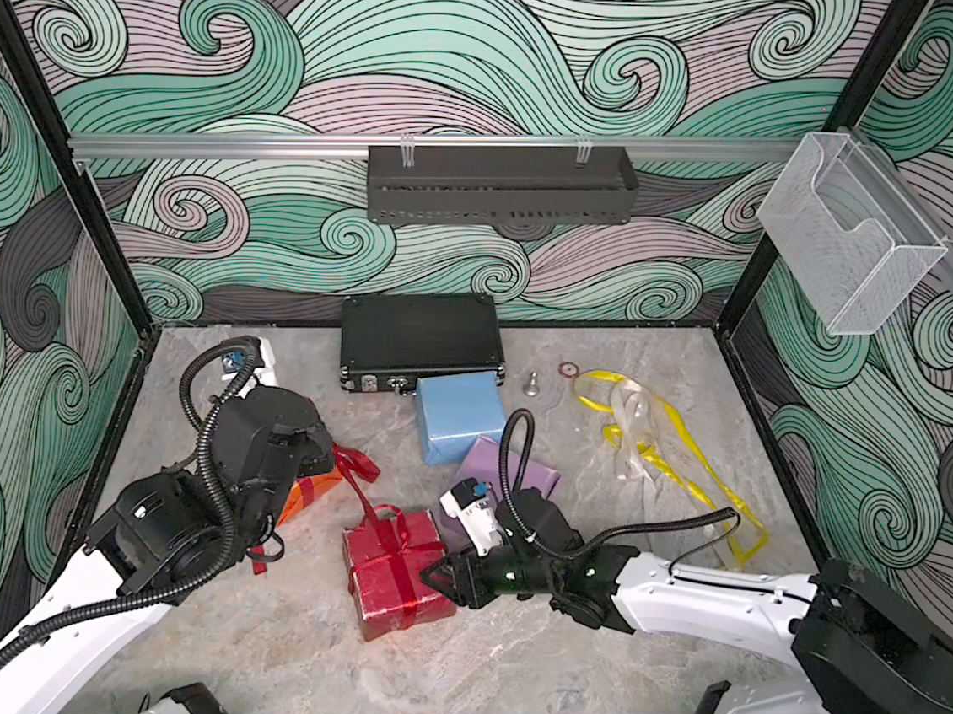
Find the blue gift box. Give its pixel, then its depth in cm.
(460, 410), 100.9 cm
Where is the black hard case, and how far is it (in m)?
(393, 341), 1.143 m
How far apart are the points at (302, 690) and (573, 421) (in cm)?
61.6
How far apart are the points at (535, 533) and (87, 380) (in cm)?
84.0
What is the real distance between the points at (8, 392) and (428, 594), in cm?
65.2
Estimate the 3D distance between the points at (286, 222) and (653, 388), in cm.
73.8
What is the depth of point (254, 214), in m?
1.095
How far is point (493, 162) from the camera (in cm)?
97.5
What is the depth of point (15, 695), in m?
0.388
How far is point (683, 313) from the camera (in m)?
1.275
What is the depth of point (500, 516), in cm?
67.9
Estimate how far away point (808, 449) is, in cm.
104.0
